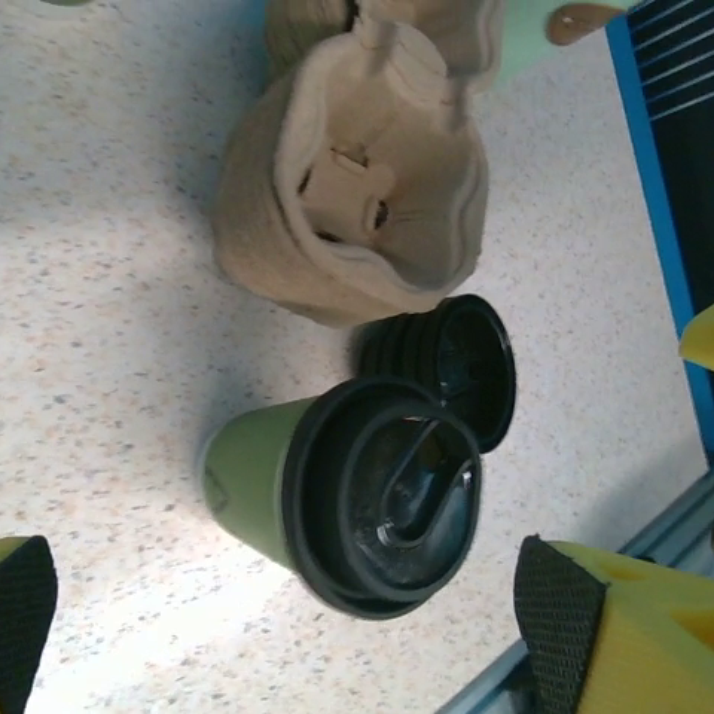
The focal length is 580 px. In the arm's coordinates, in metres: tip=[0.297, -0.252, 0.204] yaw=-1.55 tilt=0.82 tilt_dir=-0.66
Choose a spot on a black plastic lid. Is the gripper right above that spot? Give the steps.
Black plastic lid: at (384, 467)
Going straight down, the gripper lands at: (44, 482)
Offset right in the image ≈ 0.088 m
Offset up in the image ≈ 0.009 m
Image right, in the arm's axes = (cos(yaw), sin(yaw)) = (cos(-1.55), sin(-1.55)) = (0.021, -1.000)
Image up, in the arm's axes = (-sin(yaw), cos(yaw)) = (1.000, 0.021)
Move = offset right × image right + offset up × image up = 0.088 × (0.021, -1.000) + 0.009 × (1.000, 0.021) = (0.011, -0.088) m
New position = tip + move = (0.297, -0.252) + (0.011, -0.088) = (0.308, -0.340) m
Length of the move = √(0.011² + (-0.088)²) = 0.089 m
Lined up (within 0.02 m)? 0.089 ≥ 0.02, so no
